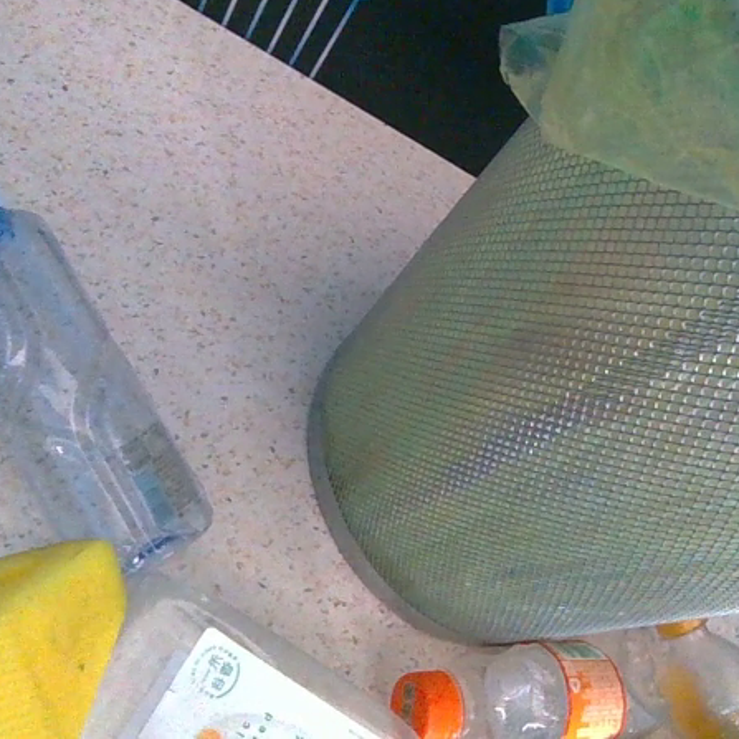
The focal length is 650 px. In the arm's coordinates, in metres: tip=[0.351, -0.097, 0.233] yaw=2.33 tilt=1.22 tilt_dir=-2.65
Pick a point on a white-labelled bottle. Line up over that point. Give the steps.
White-labelled bottle: at (232, 681)
Where the gripper would land: (121, 712)
Gap right in the image ≈ 0.034 m
Gap up in the image ≈ 0.012 m
Image right, in the arm's axes = (cos(yaw), sin(yaw)) = (cos(2.33), sin(2.33)) = (-0.688, 0.725)
Image up, in the arm's axes = (-sin(yaw), cos(yaw)) = (-0.725, -0.688)
Move = gap right × image right + gap up × image up = 0.034 × (-0.688, 0.725) + 0.012 × (-0.725, -0.688) = (-0.032, 0.016) m
New position = tip + move = (0.351, -0.097) + (-0.032, 0.016) = (0.319, -0.081) m
Length of the move = √((-0.032)² + 0.016²) = 0.036 m
Lined up before the move (within 0.02 m)? 0.036 ≥ 0.02, so no
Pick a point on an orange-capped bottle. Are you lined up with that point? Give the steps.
Orange-capped bottle: at (536, 695)
Where the gripper would land: (121, 712)
Gap right in the image ≈ 0.176 m
Gap up in the image ≈ 0.022 m
Image right, in the arm's axes = (cos(yaw), sin(yaw)) = (cos(2.33), sin(2.33)) = (-0.688, 0.725)
Image up, in the arm's axes = (-sin(yaw), cos(yaw)) = (-0.725, -0.688)
Move = gap right × image right + gap up × image up = 0.176 × (-0.688, 0.725) + 0.022 × (-0.725, -0.688) = (-0.137, 0.112) m
New position = tip + move = (0.351, -0.097) + (-0.137, 0.112) = (0.214, 0.015) m
Length of the move = √((-0.137)² + 0.112²) = 0.177 m
Lined up (within 0.02 m)? 0.177 ≥ 0.02, so no
